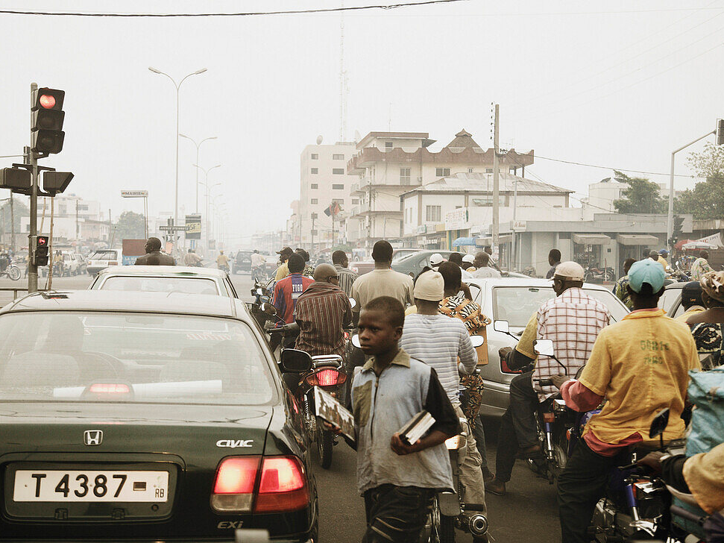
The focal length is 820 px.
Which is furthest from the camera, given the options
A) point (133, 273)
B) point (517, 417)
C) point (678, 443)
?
point (133, 273)

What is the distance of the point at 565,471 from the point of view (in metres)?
4.18

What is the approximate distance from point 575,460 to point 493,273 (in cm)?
751

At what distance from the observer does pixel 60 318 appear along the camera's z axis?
3643 millimetres

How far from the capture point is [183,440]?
2864 millimetres

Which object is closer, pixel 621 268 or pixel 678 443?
pixel 678 443

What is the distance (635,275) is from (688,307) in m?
3.37

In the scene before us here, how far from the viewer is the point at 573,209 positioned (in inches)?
2688

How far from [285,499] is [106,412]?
28.3 inches

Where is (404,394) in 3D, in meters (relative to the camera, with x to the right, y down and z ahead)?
(0.18, 0.51, 3.44)

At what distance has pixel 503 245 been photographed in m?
53.1

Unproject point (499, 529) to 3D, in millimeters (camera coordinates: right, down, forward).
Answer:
(906, 1693, 5408)

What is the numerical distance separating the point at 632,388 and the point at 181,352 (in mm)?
2081

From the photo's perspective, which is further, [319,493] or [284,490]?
[319,493]

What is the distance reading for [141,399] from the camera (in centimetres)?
314

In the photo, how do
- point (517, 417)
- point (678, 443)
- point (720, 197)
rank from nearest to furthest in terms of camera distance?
point (678, 443) → point (517, 417) → point (720, 197)

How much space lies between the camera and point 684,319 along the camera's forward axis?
5637mm

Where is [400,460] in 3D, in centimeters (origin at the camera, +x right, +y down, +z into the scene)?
(16, 79, 343)

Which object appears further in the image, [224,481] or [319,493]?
[319,493]

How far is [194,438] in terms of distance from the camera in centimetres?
288

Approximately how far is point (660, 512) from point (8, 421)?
9.63 ft

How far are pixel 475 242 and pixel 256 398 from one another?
1858 inches

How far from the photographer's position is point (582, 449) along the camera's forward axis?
411 cm
